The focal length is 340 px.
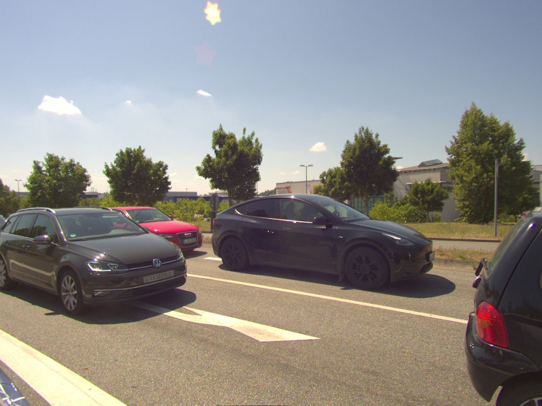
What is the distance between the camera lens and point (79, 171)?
41.1 meters

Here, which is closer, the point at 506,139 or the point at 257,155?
the point at 506,139

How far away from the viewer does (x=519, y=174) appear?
22.9 metres

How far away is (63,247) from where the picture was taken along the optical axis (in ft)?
15.4

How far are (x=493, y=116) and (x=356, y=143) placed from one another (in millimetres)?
9664

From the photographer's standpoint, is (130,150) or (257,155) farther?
(130,150)

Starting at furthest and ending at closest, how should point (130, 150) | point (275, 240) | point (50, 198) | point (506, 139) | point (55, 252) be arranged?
point (50, 198) > point (130, 150) > point (506, 139) > point (275, 240) > point (55, 252)

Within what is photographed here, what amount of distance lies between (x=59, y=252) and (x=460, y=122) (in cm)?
2682

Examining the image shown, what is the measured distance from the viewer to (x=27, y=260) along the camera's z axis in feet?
17.2

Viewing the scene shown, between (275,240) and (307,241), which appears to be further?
(275,240)

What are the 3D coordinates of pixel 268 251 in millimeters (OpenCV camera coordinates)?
(-62, 947, 6723)

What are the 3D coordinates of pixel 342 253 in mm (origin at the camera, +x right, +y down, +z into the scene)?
(1216, 847, 5840)

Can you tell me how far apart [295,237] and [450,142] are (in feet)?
77.4

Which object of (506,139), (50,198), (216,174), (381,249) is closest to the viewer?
(381,249)

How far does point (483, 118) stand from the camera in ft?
79.6

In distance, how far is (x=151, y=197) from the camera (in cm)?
3880

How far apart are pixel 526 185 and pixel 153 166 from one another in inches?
1334

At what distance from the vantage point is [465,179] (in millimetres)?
23293

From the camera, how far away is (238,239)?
720 cm

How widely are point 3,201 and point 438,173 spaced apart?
8551 cm

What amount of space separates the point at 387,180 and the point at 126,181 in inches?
1060

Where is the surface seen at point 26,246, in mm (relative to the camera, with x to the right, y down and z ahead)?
(-3874, 673, 5225)

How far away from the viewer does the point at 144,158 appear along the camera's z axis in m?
39.2
